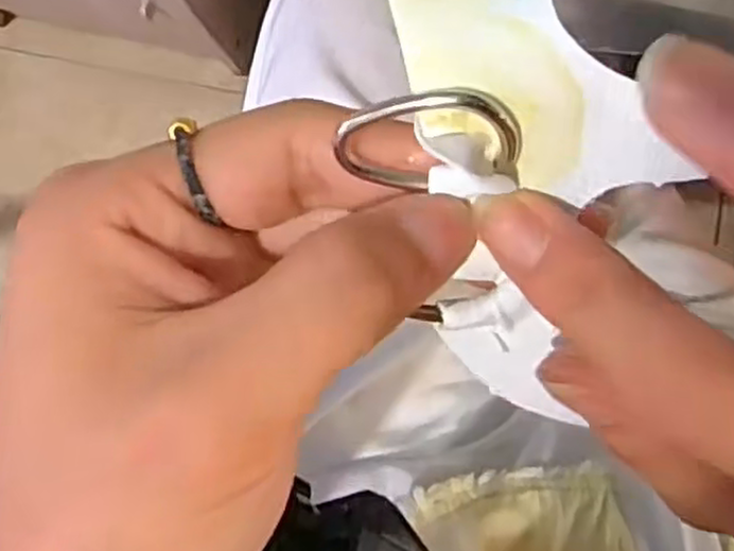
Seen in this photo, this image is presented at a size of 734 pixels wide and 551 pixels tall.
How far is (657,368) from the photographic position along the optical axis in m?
0.115

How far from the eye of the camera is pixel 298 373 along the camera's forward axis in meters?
0.118

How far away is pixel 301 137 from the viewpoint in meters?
0.127

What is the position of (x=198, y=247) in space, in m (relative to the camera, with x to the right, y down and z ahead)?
(-0.026, -0.006, 0.128)

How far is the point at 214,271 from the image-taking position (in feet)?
0.424

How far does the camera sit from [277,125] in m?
0.127

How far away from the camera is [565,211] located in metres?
0.123

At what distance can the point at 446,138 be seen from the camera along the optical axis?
118mm

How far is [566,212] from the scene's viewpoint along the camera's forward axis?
123mm

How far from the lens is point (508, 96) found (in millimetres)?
115

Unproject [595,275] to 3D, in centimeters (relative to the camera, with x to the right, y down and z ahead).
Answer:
(3.6, -0.1, 12.0)
